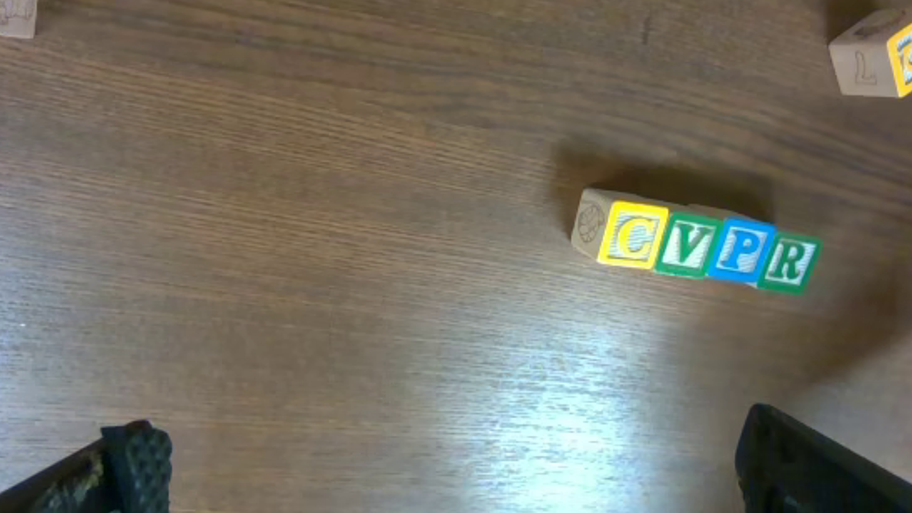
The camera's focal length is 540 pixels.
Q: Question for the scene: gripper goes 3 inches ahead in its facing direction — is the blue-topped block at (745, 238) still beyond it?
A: yes
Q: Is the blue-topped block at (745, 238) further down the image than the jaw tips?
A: no
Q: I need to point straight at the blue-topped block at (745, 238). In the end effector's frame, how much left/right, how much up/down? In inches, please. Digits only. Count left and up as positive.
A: -5.9, -1.4
